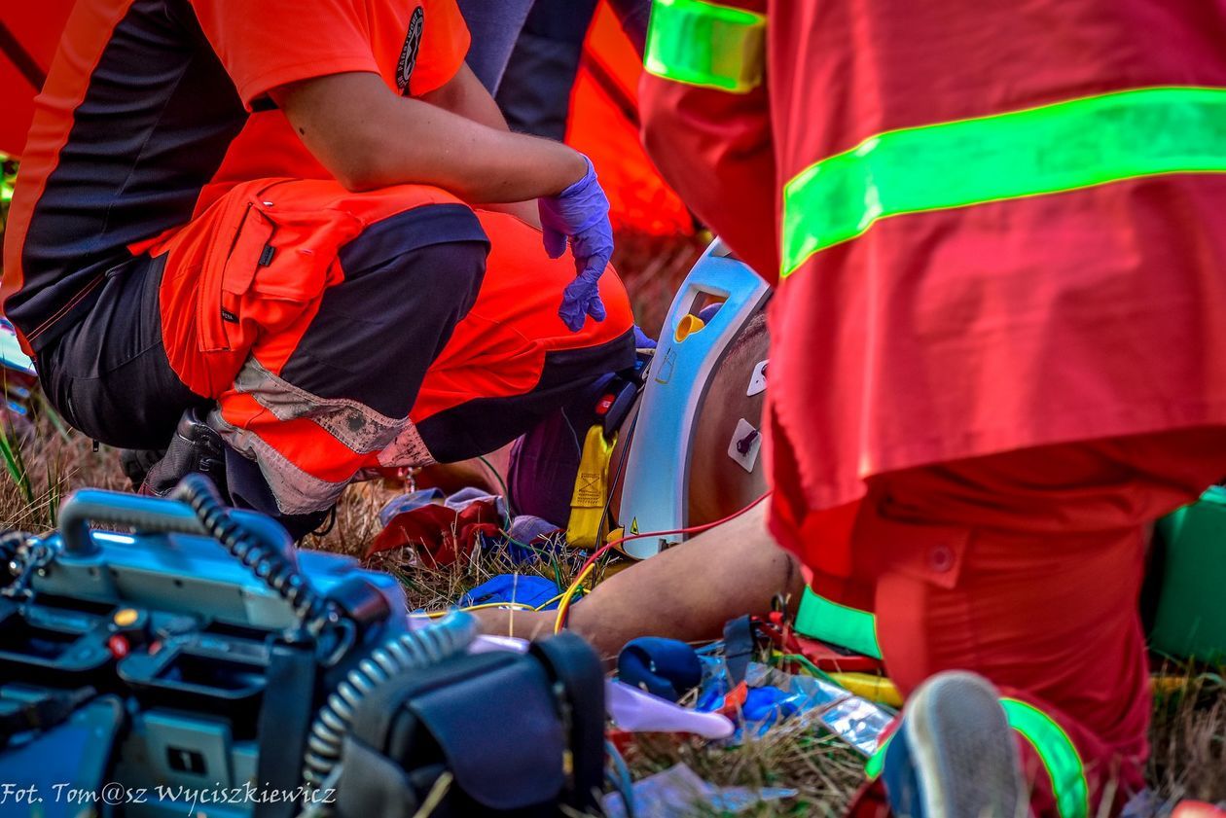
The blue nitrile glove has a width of 0.08 meters.
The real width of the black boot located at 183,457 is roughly 0.11 meters.
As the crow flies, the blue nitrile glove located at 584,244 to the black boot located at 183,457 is 0.54 meters.
